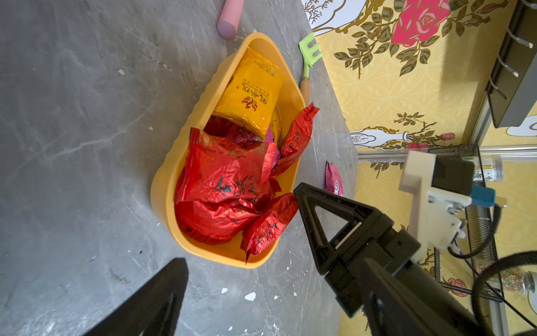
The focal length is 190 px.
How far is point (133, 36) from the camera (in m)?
0.176
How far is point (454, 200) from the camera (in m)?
0.146
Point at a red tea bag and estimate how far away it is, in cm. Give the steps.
Position in the image: (299, 135)
Endpoints: (279, 174), (313, 106)
Size in pixels = √((313 - 279)² + (174 - 106)²) = 76 px
True size ≈ 10.5 cm
Distance from the camera = focal length × true size / size in pixels = 190 × 10.5 / 76 = 26.2 cm
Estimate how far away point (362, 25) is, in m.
0.485
